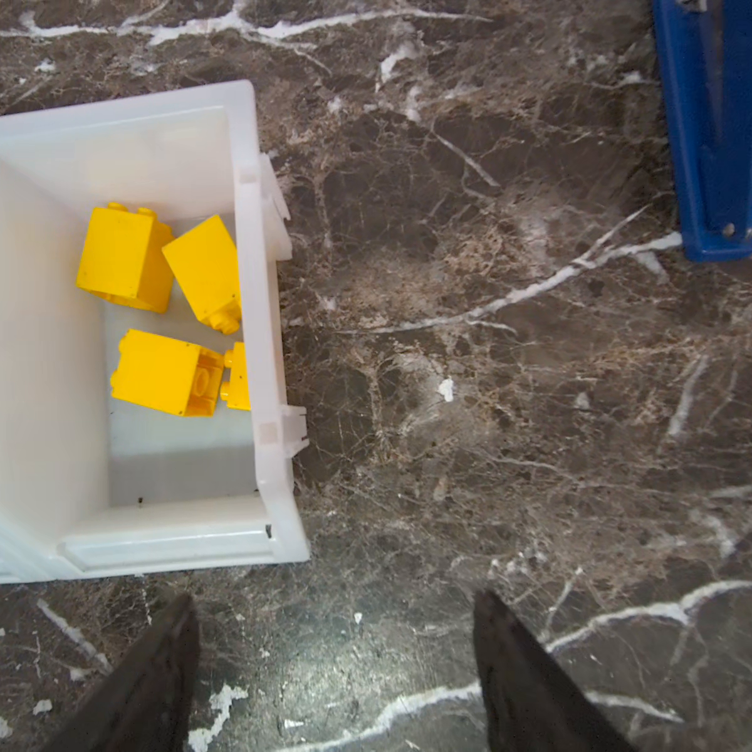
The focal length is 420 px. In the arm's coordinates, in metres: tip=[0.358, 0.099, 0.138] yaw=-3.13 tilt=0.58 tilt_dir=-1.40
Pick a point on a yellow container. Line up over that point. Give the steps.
Yellow container: pixel (261, 311)
Where the gripper would land: (352, 506)
Error right in the image ≈ -0.029 m
Error up in the image ≈ 0.077 m
Image right, in the arm's axes = (cos(yaw), sin(yaw)) = (cos(-3.13), sin(-3.13)) = (-1.000, -0.012)
Image up, in the arm's axes = (-sin(yaw), cos(yaw)) = (0.012, -1.000)
Move = error right · image right + error up · image up = -0.029 · (-1.000, -0.012) + 0.077 · (0.012, -1.000) = (0.030, -0.077) m
New position = tip + move = (0.358, 0.099) + (0.030, -0.077) = (0.388, 0.022) m
Distance to move = √(0.030² + (-0.077)²) = 0.083 m
Already lined up (within 0.02 m)? 0.083 ≥ 0.02, so no
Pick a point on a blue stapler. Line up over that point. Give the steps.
Blue stapler: pixel (736, 124)
Where the gripper would land: (352, 506)
Error right in the image ≈ 0.173 m
Error up in the image ≈ 0.164 m
Image right, in the arm's axes = (cos(yaw), sin(yaw)) = (cos(-3.13), sin(-3.13)) = (-1.000, -0.012)
Image up, in the arm's axes = (-sin(yaw), cos(yaw)) = (0.012, -1.000)
Move = error right · image right + error up · image up = 0.173 · (-1.000, -0.012) + 0.164 · (0.012, -1.000) = (-0.171, -0.166) m
New position = tip + move = (0.358, 0.099) + (-0.171, -0.166) = (0.187, -0.067) m
Distance to move = √((-0.171)² + (-0.166)²) = 0.238 m
Already lined up (within 0.02 m)? 0.238 ≥ 0.02, so no
